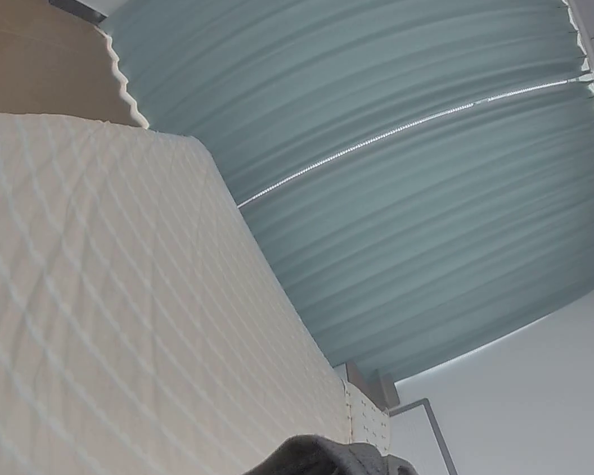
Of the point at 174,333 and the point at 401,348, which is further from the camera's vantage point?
the point at 401,348

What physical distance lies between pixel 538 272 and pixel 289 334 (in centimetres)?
185.6

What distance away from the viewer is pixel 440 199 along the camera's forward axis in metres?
1.700

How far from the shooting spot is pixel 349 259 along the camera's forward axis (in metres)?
1.854

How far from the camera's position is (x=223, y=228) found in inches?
50.30

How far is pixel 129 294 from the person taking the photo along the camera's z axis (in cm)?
62.6

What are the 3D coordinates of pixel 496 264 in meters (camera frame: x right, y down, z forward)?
(1.369, 0.131, 1.719)

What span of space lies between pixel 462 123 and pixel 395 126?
0.422 m

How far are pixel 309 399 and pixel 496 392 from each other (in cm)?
127.0

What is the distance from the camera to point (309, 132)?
68.05 inches

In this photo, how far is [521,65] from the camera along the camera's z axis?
1.444 m

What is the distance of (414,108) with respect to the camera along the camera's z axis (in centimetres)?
161.4

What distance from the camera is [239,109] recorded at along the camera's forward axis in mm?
1754

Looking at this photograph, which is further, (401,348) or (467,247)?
(401,348)

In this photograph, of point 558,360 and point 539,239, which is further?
point 539,239

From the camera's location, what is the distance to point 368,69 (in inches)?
63.35

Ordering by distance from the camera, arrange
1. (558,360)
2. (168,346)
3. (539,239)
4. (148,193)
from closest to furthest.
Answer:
(168,346)
(148,193)
(558,360)
(539,239)

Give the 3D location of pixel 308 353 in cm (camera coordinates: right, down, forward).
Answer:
(4.3, 58.7, 142.9)

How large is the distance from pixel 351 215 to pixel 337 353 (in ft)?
3.324

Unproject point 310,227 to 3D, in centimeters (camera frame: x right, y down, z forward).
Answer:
(8.2, -6.3, 184.2)

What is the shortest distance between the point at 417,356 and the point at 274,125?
1.878m

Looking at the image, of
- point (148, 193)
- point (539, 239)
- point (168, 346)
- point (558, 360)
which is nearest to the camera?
point (168, 346)

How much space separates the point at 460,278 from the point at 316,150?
1261mm
